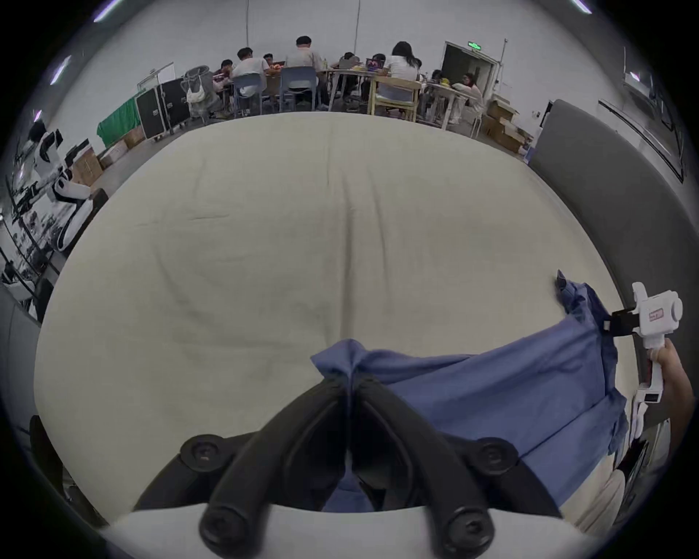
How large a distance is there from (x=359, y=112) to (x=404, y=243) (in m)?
3.589

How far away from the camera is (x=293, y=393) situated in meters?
0.171

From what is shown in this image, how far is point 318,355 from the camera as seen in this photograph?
194 mm

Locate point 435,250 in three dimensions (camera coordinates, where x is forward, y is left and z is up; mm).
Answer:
(285, -125, 44)

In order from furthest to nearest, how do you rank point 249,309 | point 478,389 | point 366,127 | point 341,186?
point 366,127 → point 341,186 → point 249,309 → point 478,389

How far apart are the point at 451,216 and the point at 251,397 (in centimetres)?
40.4

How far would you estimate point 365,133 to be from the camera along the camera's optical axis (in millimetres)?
568

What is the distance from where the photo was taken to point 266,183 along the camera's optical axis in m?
0.352

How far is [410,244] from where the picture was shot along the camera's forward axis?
0.940ft

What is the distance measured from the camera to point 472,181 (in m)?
0.445

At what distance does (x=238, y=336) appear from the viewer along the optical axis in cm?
19.5

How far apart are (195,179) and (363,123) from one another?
0.632 m

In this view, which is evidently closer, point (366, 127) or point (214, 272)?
point (214, 272)

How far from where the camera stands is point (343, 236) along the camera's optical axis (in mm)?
284

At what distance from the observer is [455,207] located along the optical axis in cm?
35.8

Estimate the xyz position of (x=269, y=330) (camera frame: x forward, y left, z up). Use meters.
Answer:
(0.203, 0.084, -0.053)

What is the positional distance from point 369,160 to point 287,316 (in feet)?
1.329

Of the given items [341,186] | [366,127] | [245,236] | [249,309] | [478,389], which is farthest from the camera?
[366,127]

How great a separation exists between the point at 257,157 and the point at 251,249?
327 millimetres

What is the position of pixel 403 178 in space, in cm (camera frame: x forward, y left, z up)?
(39.7, -11.5, 21.8)

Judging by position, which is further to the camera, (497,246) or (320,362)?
(497,246)

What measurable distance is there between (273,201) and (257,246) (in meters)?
0.105

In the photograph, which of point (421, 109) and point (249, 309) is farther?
point (421, 109)
